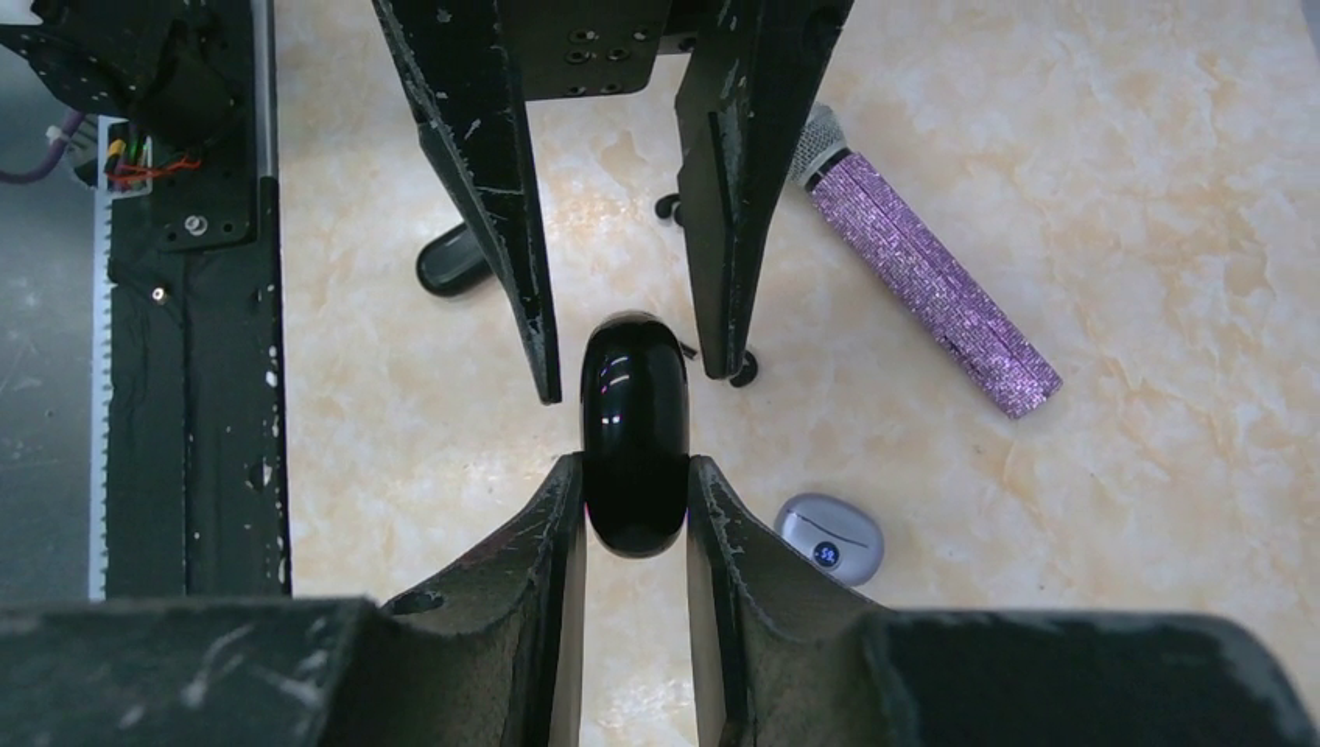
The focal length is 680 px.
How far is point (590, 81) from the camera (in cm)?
16.8
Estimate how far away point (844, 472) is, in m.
0.413
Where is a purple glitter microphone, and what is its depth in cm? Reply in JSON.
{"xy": [922, 277], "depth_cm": 39.1}
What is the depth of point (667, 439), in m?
0.136
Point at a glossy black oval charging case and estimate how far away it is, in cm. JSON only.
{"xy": [635, 419], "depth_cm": 13.4}
